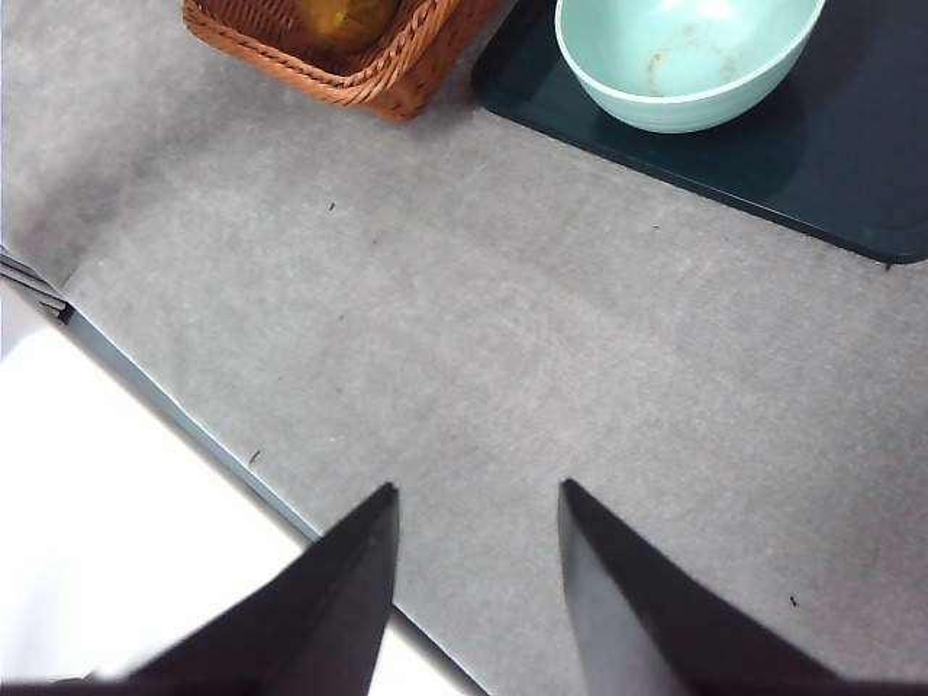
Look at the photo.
fingertips to the brownish-yellow fruit @ (337, 25) (m; use signs: + is right and up and forward)	-0.084, 0.110, 0.339
left or right the mint-green bowl @ (672, 65)	right
the black tray @ (827, 160) horizontal side vs hand	right
tool tip to the mint-green bowl @ (672, 65) along axis (m)	0.280
